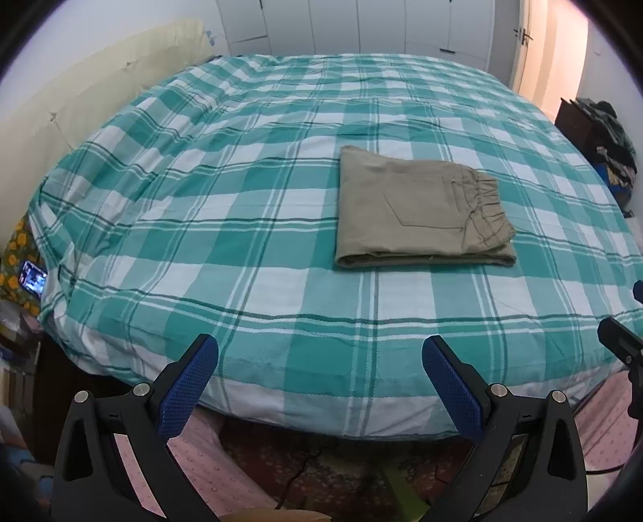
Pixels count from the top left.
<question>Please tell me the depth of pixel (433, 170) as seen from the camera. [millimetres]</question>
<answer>397</answer>
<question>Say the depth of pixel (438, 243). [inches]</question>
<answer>12.7</answer>
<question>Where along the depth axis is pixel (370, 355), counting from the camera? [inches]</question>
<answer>10.4</answer>
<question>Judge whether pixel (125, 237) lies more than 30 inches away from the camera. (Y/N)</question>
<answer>N</answer>
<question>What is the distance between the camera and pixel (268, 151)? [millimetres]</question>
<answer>526</answer>
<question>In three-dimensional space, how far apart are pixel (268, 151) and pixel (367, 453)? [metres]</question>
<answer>0.847</answer>
